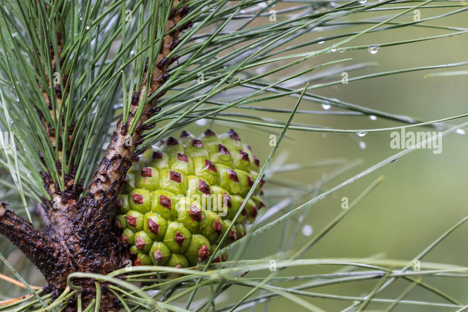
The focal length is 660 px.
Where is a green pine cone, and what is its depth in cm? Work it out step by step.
Pixel: (188, 198)
Edges: (130, 244), (250, 148)
Apparent span = sqrt((250 - 130)^2 + (244 - 148)^2) = 154 px
Actual span ≈ 7.7 cm
Depth = focal length * actual span / apparent span = 660 * 7.7 / 154 = 33.0 cm
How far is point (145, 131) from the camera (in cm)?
33.9
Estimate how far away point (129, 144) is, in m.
0.325
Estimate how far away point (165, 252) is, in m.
0.324
